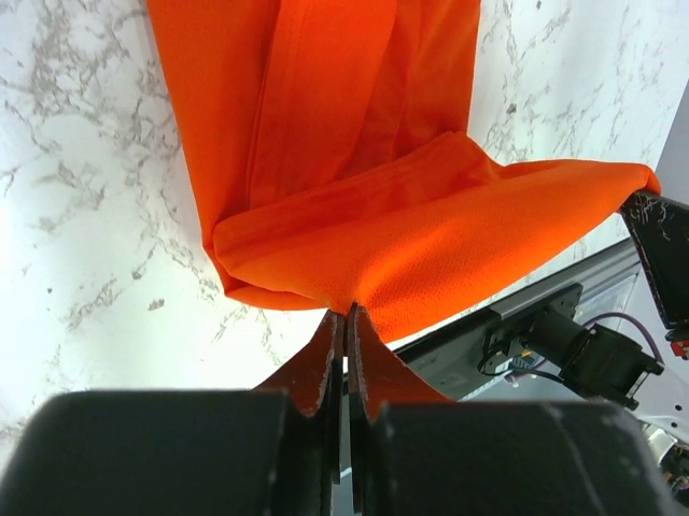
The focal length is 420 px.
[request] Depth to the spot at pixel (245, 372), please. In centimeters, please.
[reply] about 34.0 centimeters
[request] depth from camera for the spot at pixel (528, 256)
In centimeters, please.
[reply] about 19.1 centimeters
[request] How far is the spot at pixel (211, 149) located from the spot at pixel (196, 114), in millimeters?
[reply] about 20 millimeters
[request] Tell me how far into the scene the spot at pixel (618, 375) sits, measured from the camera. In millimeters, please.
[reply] about 466 millimeters
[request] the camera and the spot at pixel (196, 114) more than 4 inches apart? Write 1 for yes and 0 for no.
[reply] 1
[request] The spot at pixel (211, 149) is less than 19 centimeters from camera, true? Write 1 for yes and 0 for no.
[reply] 0
